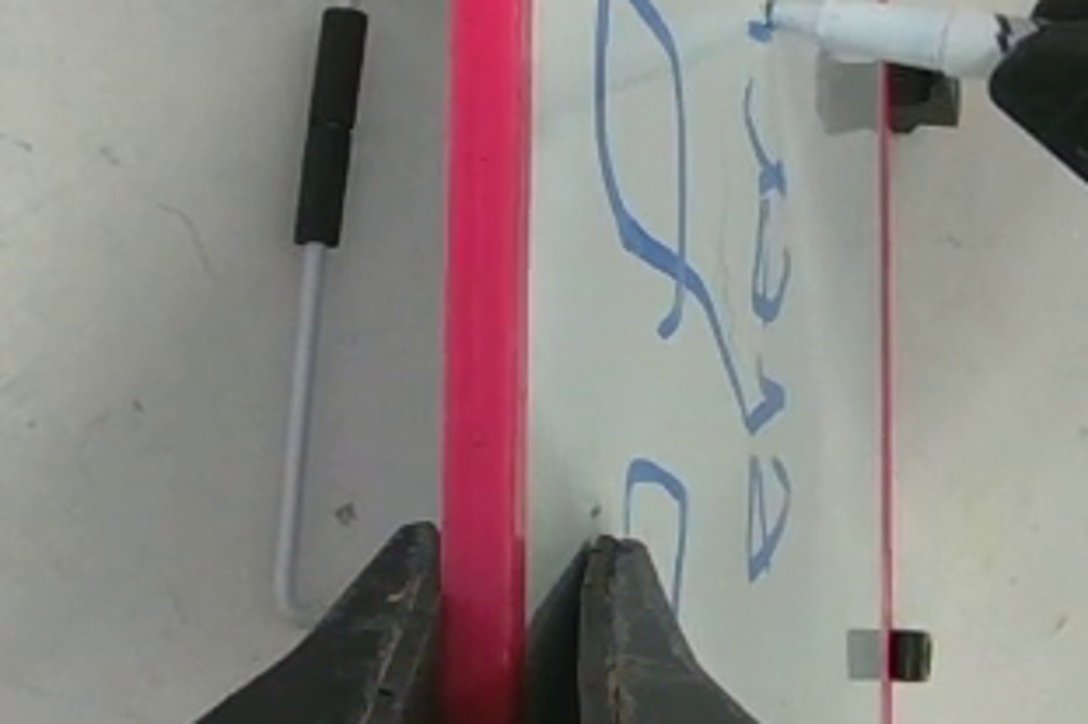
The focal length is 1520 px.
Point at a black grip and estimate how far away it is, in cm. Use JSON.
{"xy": [344, 29], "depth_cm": 33.8}
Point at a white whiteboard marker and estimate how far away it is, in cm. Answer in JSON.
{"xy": [953, 40], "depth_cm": 22.4}
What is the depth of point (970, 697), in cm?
42.8
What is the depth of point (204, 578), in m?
0.324
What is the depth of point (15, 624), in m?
0.305
